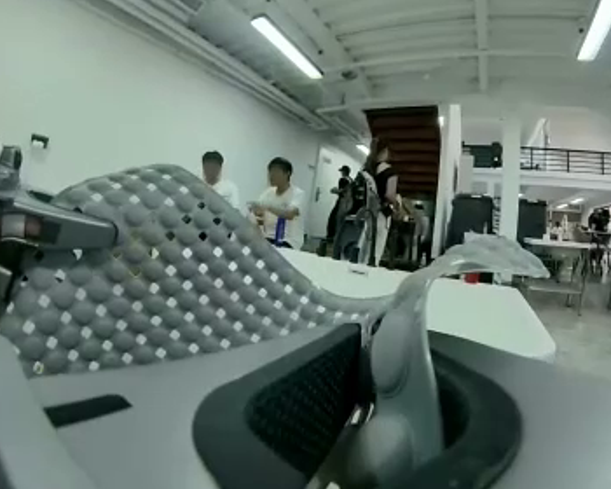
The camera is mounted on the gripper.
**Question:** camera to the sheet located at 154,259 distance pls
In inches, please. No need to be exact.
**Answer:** 11in

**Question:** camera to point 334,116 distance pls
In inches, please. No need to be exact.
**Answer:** 161in

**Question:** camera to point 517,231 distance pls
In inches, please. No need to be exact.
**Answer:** 99in

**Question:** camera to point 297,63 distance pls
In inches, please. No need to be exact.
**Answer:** 97in

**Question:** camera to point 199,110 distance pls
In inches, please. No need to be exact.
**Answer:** 118in

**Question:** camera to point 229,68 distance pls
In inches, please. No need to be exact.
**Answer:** 107in

